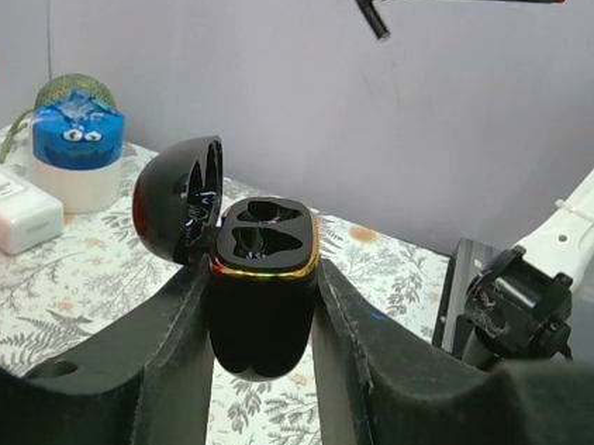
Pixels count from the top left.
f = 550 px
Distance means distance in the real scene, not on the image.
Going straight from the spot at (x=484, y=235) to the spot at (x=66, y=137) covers 586 millimeters.
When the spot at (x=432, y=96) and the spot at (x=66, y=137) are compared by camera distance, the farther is the spot at (x=432, y=96).
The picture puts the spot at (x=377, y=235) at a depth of 806 millimeters.
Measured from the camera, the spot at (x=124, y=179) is 787 millimeters away.
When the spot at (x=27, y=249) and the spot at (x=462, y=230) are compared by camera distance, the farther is the spot at (x=462, y=230).
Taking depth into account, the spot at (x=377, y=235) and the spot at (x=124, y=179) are 375 millimeters apart.
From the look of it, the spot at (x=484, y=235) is 816 millimeters from the camera.
